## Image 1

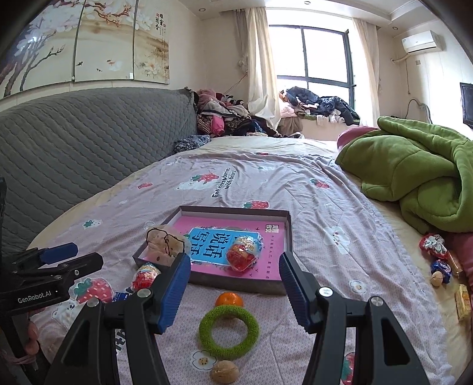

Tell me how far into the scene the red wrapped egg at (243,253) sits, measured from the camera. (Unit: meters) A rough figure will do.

0.30 m

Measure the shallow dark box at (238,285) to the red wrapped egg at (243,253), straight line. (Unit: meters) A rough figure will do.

0.05 m

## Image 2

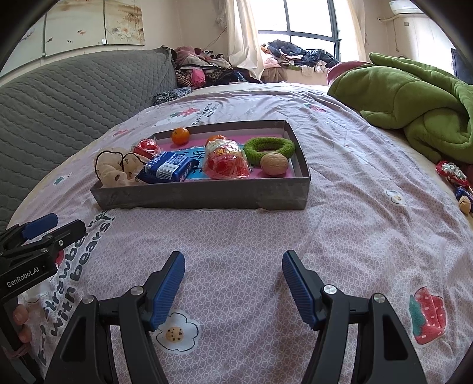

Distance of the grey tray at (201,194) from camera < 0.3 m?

yes

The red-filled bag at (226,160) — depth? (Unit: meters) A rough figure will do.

0.19 m

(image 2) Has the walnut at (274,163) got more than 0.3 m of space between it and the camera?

no

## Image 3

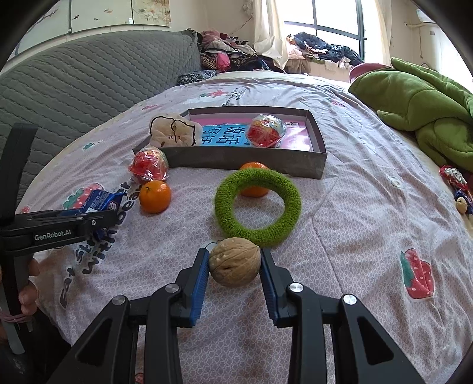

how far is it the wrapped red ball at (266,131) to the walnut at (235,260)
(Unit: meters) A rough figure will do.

0.20 m

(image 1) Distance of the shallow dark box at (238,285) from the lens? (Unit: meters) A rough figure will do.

0.27 m

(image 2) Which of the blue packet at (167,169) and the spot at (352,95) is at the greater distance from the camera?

the spot at (352,95)

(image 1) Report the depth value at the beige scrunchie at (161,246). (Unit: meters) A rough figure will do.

0.33 m

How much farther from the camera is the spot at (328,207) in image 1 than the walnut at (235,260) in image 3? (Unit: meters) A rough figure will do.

0.39 m

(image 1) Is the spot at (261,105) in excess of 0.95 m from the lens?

yes

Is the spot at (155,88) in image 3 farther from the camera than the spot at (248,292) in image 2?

yes

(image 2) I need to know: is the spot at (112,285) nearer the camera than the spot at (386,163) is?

yes

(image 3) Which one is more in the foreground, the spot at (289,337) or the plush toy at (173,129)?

the spot at (289,337)

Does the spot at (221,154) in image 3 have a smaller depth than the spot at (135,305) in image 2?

no

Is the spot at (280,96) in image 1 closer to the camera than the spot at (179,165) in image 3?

no

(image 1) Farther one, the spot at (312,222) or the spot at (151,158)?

the spot at (151,158)

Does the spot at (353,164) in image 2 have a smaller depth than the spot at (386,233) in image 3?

no

